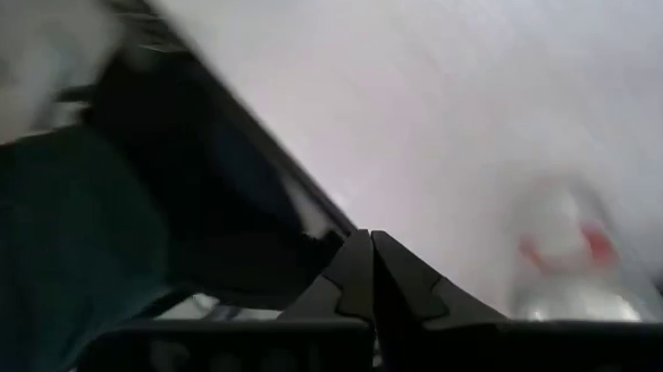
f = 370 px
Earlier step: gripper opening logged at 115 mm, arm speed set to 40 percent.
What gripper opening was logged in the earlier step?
115 mm
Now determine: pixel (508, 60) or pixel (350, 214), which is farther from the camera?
Pixel (350, 214).
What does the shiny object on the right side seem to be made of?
It looks like it is made of shiny metal, though it is too blurred to be certain.
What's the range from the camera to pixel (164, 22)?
28.0 cm.
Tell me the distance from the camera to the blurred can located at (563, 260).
21.3 cm.
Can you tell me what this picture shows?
It is a blurry view past a dark gripper at the bottom, with a pale surface, a silvery object with red markings on the right, and dark shapes and dark green fabric-like material on the left.
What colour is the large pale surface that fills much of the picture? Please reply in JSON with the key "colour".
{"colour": "white"}
